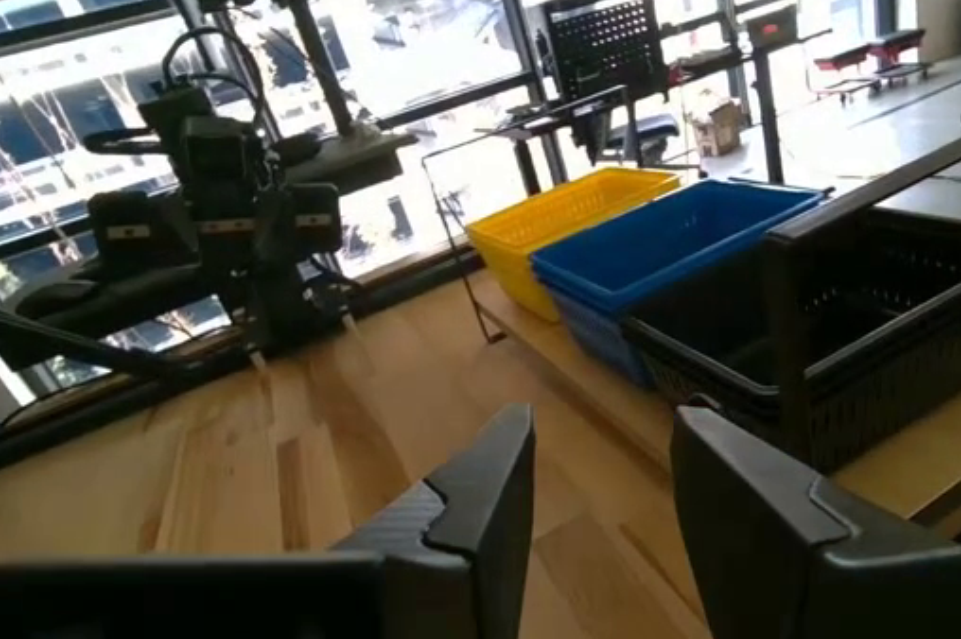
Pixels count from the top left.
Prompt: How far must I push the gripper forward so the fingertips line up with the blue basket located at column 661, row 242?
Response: 13.6 inches

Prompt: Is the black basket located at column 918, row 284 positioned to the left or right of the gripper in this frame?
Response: right

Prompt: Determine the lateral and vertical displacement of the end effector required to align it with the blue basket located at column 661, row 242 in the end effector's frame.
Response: 2.8 inches right, 1.9 inches down

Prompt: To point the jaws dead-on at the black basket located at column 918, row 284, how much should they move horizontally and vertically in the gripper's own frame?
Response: 7.0 inches right, 1.4 inches down

